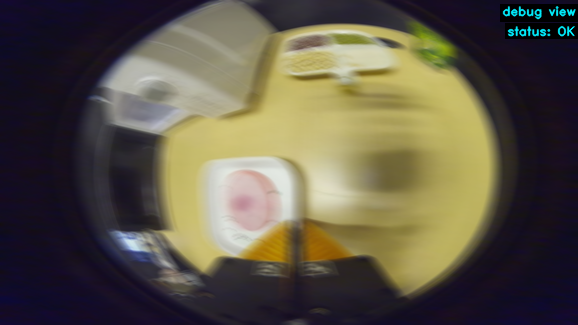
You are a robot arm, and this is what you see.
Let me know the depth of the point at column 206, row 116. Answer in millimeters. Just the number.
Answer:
192
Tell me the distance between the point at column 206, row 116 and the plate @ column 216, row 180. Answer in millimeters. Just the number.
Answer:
120
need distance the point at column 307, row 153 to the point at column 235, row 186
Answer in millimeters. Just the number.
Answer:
106
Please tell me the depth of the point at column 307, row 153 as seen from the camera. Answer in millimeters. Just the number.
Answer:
164
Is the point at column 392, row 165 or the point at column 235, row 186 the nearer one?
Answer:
point at column 392, row 165
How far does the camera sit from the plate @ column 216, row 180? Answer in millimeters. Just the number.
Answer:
209
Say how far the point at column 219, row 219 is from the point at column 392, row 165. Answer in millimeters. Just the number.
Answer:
258
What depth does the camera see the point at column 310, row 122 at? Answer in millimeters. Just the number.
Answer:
166
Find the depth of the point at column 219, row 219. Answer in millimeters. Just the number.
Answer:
203
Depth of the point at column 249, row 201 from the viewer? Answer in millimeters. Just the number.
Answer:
174
